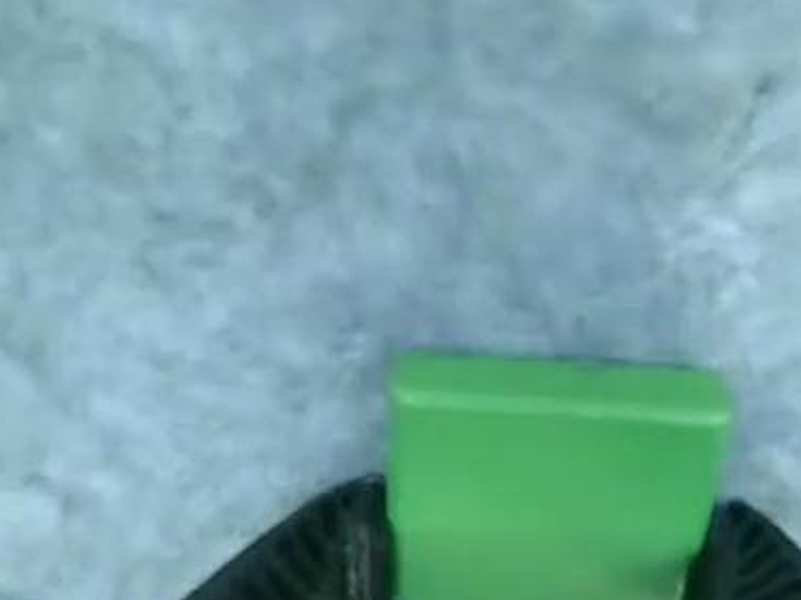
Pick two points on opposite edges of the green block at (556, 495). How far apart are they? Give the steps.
Actual size ≈ 3.3 cm
Edge pixels: (385, 483), (712, 506)
Size in the image = √((712 - 385)² + (506 - 483)²) = 328 px
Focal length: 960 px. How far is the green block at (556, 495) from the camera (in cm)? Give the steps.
Depth = focal length · actual size / size in the image = 960 · 3.3 / 328 = 9.7 cm
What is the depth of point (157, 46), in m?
0.085
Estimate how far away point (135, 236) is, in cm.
9.6
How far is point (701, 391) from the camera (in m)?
0.095
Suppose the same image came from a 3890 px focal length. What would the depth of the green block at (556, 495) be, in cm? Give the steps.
Depth = focal length · actual size / size in the image = 3890 · 3.3 / 328 = 39.1 cm
